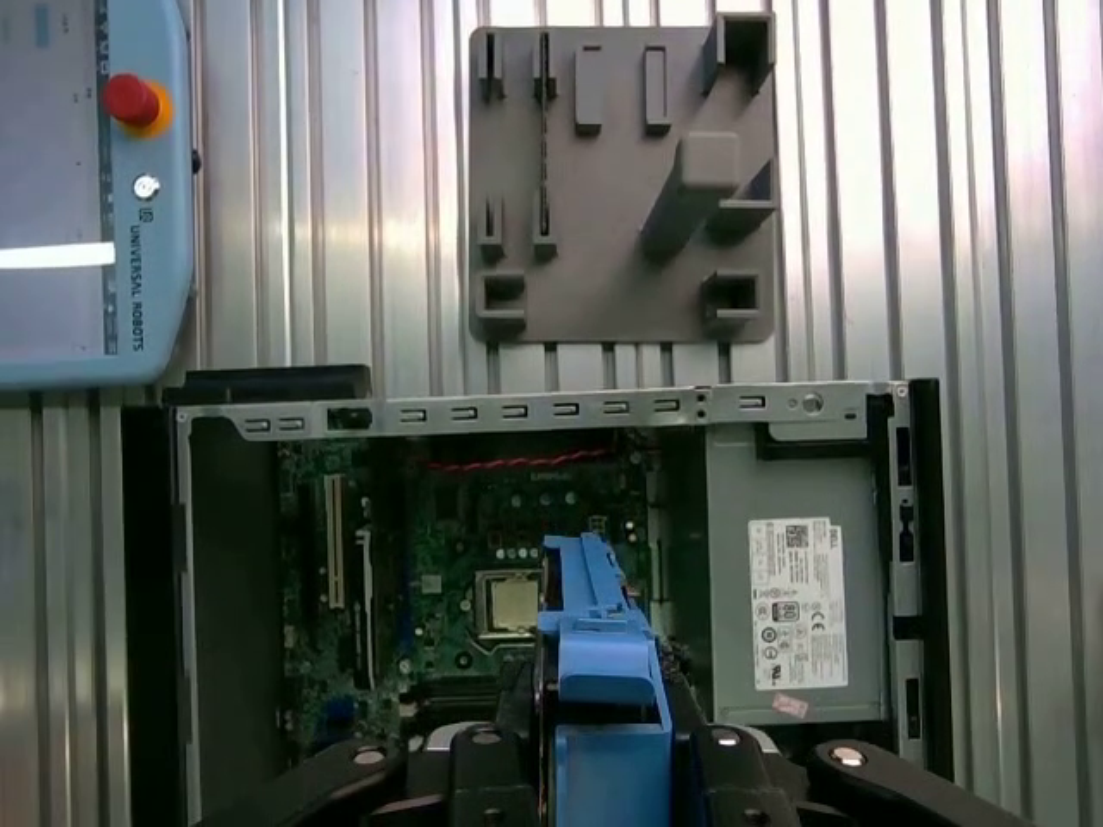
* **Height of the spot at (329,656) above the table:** 2cm.
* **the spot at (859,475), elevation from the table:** 16cm.
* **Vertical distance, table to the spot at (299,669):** 2cm.
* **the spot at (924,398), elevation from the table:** 17cm.
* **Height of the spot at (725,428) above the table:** 16cm.
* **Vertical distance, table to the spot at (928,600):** 17cm.
